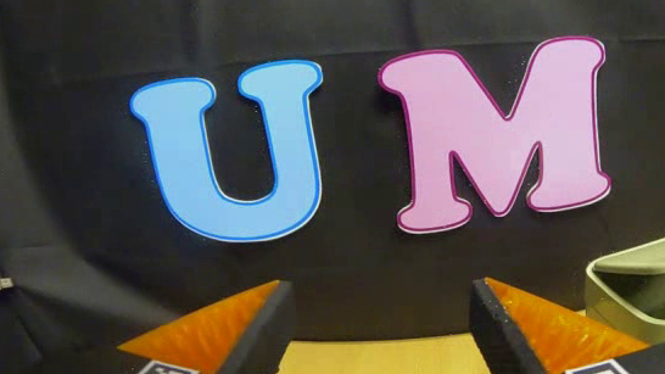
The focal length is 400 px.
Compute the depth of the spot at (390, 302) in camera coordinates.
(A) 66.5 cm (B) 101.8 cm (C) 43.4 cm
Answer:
A
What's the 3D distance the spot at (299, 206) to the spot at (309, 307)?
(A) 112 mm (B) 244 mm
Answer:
B
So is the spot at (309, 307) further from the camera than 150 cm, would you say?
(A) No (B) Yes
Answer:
A
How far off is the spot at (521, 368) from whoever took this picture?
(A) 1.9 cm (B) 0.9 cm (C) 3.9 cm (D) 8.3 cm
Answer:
D
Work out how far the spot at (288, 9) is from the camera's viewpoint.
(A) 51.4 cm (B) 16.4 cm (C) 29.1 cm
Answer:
A
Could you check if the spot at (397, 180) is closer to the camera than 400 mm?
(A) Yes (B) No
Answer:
B
